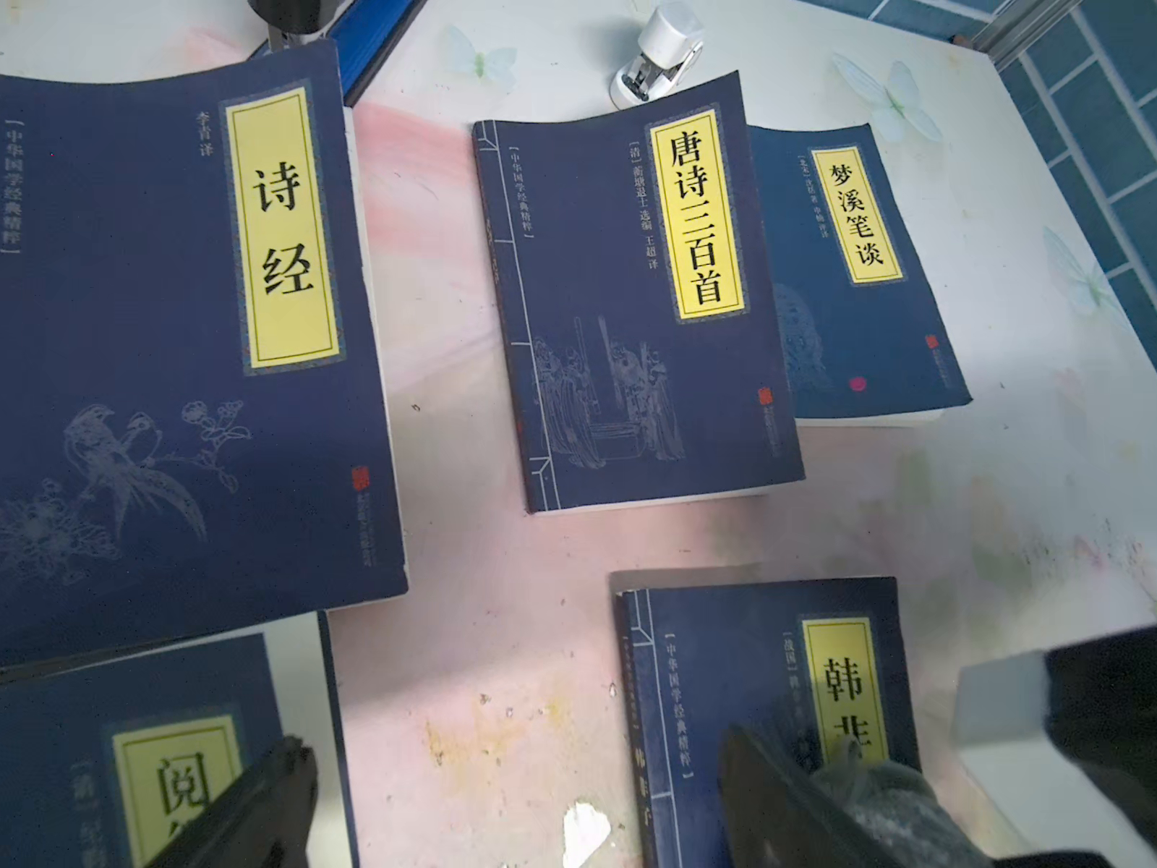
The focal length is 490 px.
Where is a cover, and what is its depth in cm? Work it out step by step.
Location: (620, 200)
Endpoints: (604, 116), (667, 497)
Span in the image = sqrt((667 - 604)^2 + (497 - 116)^2) = 386 px
Real span ≈ 17.6 cm
Distance = focal length * real span / span in the image = 490 * 17.6 / 386 = 22.3 cm
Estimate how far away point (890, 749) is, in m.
0.192
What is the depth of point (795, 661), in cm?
19.3
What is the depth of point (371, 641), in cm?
16.6
